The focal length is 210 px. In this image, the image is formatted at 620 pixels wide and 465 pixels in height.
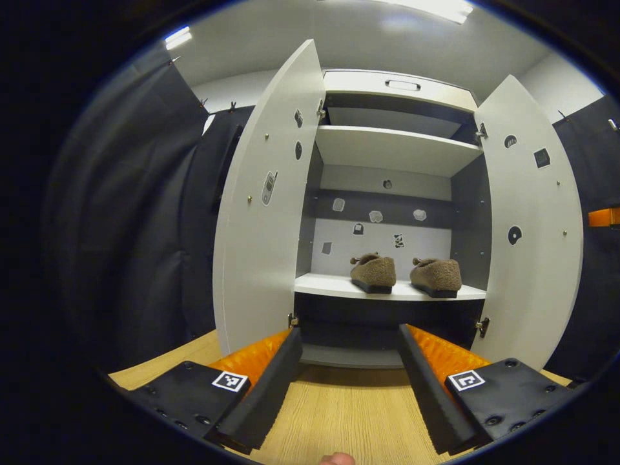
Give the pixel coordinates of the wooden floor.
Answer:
(350, 420)

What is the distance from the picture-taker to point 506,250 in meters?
0.293

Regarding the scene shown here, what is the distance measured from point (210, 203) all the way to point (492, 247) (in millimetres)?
1214

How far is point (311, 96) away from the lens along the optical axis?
15.54 inches

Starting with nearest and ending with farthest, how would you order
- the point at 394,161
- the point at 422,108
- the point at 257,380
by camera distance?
the point at 257,380 < the point at 422,108 < the point at 394,161

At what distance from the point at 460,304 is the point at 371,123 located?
783 millimetres

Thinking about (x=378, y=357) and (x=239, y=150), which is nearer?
(x=239, y=150)

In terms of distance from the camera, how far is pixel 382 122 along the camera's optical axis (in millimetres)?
629

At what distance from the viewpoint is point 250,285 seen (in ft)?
0.847

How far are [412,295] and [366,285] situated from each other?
0.111m

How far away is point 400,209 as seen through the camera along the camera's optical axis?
690 millimetres

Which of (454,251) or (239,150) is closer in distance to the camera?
(239,150)

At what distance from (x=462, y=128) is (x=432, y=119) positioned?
0.373 feet

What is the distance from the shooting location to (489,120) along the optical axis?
1.009ft

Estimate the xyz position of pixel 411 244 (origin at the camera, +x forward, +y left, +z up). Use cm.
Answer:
(67.3, -35.9, -4.8)

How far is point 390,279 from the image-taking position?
1.306ft

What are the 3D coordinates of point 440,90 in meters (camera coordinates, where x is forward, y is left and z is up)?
(0.413, -0.383, 0.534)

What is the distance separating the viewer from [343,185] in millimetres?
740
